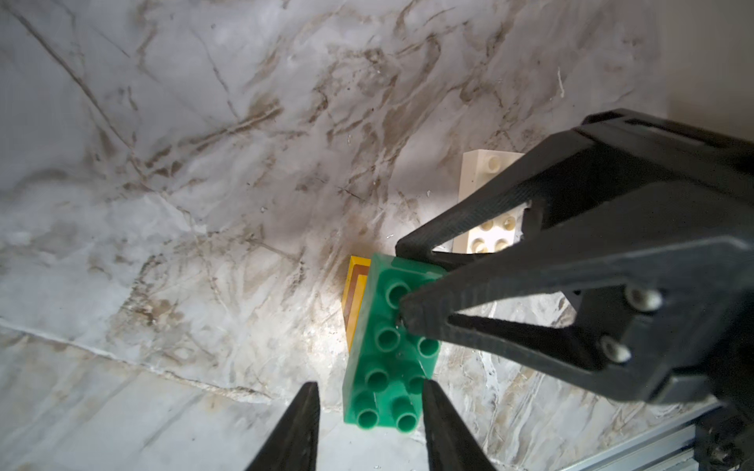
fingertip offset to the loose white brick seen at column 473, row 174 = Right: 61 millimetres, then up: 51 millimetres, then forward: 98 millimetres.
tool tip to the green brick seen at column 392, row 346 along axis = 9 millimetres.
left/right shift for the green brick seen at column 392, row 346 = Right: 7 millimetres.
